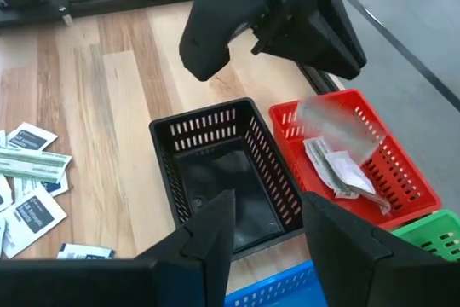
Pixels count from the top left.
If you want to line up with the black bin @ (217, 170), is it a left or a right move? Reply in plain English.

With respect to the fingers, the black bin @ (217, 170) is located on the left.

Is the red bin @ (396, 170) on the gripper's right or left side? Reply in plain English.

Horizontally, the red bin @ (396, 170) is offset from the gripper to the right.

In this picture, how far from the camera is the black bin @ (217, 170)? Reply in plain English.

Looking through the camera, the black bin @ (217, 170) is about 31.4 centimeters away.

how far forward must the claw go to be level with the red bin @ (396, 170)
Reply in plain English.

Only counting the approach direction, the red bin @ (396, 170) is forward of the fingertip plane by 16.5 centimeters.

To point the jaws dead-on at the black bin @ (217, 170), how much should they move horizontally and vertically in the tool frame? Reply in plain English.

The alignment correction needed for the black bin @ (217, 170) in the tool frame is 4.0 centimeters to the left and 7.3 centimeters down.

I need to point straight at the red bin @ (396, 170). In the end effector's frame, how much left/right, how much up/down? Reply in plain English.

In the gripper's own frame, pointing the fingers straight at the red bin @ (396, 170) calls for a shift of 14.8 centimeters to the right and 6.1 centimeters down.

